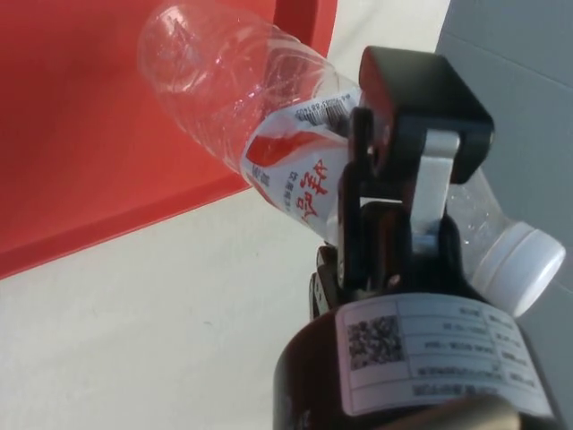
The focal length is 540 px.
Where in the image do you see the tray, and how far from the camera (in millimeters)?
[81, 133], 332 millimeters

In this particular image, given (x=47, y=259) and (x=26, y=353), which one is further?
(x=26, y=353)

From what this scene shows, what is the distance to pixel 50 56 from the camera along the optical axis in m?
0.29

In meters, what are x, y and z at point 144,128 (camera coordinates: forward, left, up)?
(0.362, 0.095, 0.064)

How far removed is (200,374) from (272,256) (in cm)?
16.2

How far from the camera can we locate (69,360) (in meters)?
0.44

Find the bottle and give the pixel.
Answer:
(232,90)

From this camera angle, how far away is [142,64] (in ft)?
1.02

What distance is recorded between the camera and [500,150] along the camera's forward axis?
1.15 metres

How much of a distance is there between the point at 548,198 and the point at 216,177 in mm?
906

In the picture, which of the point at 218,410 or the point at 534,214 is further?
the point at 534,214

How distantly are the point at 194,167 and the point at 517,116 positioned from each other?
878 millimetres

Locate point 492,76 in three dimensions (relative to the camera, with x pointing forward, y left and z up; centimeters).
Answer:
(109.6, -40.9, 29.5)

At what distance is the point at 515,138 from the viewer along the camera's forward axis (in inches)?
43.91

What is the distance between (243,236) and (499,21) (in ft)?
2.60

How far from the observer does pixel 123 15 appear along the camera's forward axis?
0.31m

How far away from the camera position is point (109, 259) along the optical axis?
41.0cm

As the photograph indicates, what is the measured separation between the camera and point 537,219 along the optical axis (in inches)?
45.66

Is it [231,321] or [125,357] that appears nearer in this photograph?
[125,357]
